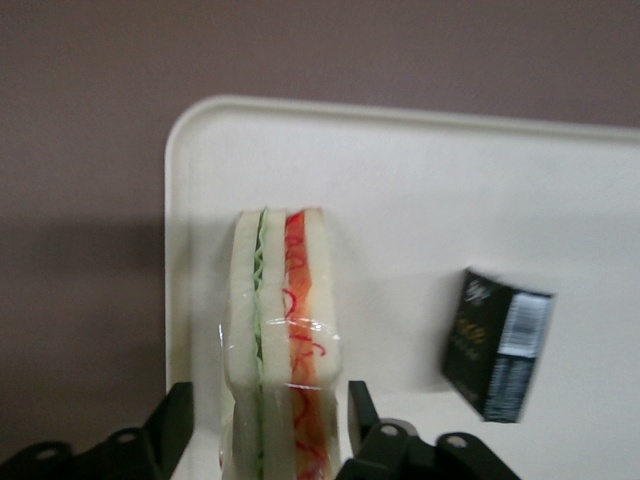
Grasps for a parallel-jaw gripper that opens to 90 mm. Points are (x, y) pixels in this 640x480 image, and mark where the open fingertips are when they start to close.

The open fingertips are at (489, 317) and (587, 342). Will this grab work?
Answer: No

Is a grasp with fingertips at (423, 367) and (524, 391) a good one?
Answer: Yes

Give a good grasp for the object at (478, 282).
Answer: [[447, 400], [528, 276]]

